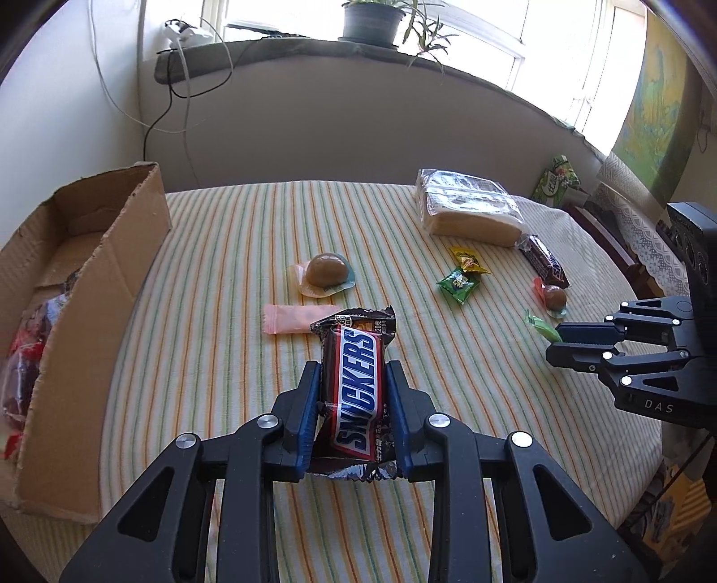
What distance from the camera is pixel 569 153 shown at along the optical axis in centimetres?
65.9

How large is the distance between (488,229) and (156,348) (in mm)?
293

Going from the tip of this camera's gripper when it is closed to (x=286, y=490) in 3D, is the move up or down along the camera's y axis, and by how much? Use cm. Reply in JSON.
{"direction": "down", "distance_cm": 5.3}

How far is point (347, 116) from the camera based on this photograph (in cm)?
50.5

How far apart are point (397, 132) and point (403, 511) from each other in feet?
2.209

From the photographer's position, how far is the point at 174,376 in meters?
0.127

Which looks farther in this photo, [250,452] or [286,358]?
[286,358]

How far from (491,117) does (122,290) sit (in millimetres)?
828

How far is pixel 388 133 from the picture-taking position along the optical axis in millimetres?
555

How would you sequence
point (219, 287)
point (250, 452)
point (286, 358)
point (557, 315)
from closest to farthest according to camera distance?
1. point (250, 452)
2. point (286, 358)
3. point (219, 287)
4. point (557, 315)

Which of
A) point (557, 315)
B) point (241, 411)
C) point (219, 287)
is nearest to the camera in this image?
point (241, 411)

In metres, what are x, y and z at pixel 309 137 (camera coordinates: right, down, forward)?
(-0.095, -0.349, 0.520)

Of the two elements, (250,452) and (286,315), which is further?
(286,315)

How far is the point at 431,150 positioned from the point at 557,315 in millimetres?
568

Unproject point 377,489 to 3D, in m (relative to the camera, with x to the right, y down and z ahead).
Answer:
(0.012, 0.090, 0.107)

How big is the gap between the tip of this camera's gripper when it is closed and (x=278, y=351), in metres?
0.047

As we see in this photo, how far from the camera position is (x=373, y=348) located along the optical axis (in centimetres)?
11.6

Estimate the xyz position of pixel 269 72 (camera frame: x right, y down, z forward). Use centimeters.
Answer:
(-16.6, -44.7, 39.2)

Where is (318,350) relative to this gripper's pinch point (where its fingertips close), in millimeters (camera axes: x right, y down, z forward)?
(-20, -5, 26)

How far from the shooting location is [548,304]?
0.205m

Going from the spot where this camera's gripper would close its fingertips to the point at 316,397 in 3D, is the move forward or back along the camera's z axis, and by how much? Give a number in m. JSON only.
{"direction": "back", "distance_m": 0.032}

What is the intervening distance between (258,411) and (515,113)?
87.7cm

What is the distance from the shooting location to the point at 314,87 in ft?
1.442

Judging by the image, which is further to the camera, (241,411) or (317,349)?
(317,349)

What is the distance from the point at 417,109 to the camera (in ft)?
1.709

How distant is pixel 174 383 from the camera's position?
0.124 metres
